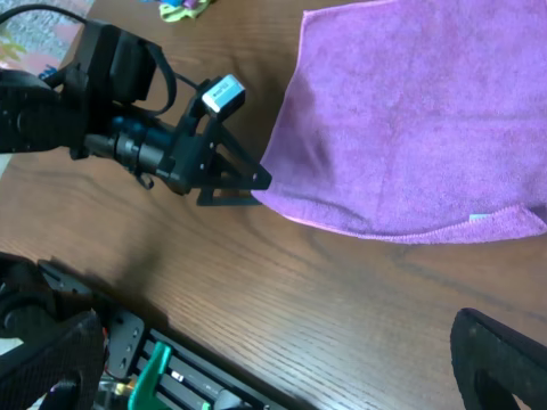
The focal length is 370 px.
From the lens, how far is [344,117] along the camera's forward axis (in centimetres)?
42.0

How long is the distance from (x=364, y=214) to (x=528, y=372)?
0.307 m

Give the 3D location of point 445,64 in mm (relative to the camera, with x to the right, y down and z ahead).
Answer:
(178, -146, 381)

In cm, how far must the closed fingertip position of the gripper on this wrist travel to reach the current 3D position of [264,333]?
30.3

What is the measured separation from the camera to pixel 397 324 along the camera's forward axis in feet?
1.057

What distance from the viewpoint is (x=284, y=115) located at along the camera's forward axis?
0.467m

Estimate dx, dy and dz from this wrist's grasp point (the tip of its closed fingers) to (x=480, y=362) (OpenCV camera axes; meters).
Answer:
(0.047, 0.001, -0.012)

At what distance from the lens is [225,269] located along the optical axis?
434 millimetres

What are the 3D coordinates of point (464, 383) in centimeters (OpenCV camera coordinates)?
(4.7, 4.3, 9.0)

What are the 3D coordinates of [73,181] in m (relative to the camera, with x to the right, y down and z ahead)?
(-0.363, -0.042, 0.667)

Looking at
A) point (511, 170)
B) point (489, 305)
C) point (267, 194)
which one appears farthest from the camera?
point (267, 194)

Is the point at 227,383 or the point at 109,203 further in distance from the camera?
the point at 109,203

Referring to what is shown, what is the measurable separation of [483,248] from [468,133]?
0.110 m

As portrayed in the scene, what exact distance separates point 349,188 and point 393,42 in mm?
182

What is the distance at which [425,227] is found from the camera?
337mm

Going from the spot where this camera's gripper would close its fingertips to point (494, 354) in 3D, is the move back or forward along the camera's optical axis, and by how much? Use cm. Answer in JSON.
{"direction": "back", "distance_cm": 1.8}

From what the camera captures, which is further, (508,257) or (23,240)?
(23,240)

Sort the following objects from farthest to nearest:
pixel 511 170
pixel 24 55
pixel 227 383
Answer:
1. pixel 24 55
2. pixel 227 383
3. pixel 511 170

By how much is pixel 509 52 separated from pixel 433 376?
30.6 cm

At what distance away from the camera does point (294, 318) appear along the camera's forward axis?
1.218 ft

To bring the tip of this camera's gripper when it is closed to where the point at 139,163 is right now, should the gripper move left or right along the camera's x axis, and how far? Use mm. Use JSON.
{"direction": "left", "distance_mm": 130}

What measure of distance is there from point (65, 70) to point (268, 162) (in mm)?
231

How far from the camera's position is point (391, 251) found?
1.135 feet

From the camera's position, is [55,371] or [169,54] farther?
[169,54]

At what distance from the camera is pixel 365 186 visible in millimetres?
380

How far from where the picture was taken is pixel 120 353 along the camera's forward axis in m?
0.430

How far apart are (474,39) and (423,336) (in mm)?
298
